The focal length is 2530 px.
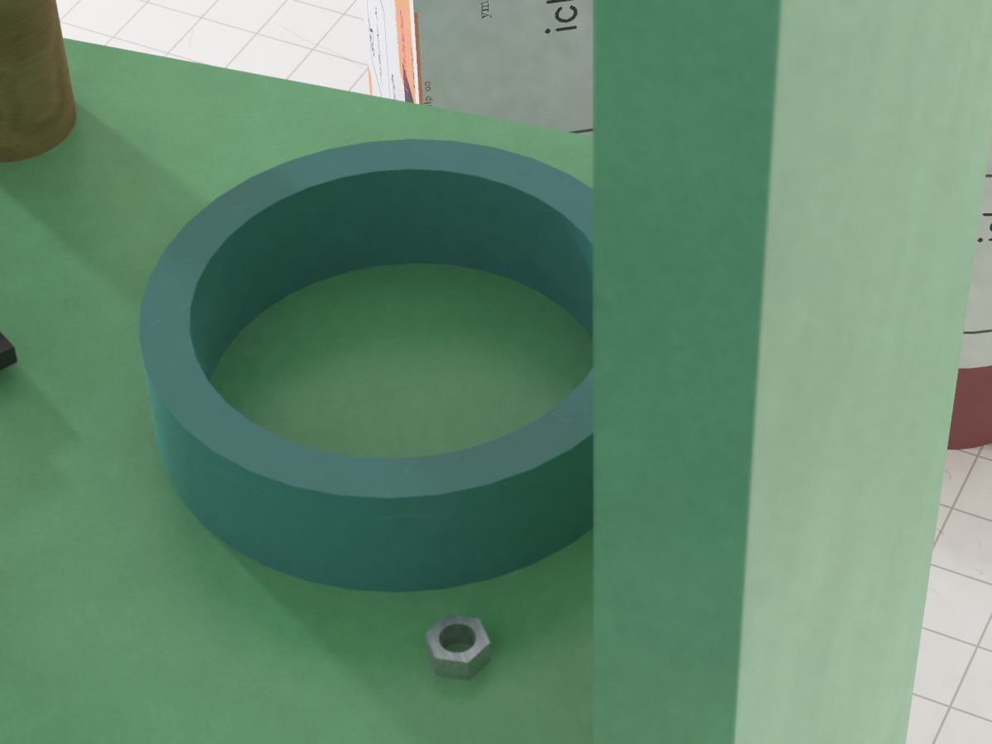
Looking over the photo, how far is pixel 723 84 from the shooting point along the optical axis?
234 mm

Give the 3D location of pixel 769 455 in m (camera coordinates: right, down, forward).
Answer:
(0.030, 0.009, 0.279)

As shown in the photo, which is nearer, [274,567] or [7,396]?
[274,567]

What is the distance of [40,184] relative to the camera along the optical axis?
51.7 cm

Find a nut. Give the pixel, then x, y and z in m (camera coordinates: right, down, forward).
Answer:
(458,634), at (-0.006, 0.044, 0.426)

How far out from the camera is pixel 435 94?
0.828m

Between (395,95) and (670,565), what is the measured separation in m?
0.637

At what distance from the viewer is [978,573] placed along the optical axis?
2.769ft

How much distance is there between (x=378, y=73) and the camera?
961mm

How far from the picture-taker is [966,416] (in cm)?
87.3

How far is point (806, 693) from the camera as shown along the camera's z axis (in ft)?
1.215

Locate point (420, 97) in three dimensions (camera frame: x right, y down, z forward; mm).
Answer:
(-25, -90, 828)

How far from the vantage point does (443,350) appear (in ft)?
1.573

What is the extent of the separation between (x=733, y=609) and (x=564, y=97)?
22.33 inches

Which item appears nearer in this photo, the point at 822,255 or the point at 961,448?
the point at 822,255

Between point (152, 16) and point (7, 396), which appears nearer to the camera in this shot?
point (7, 396)

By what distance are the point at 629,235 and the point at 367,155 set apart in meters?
0.238

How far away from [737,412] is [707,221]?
2.6 cm
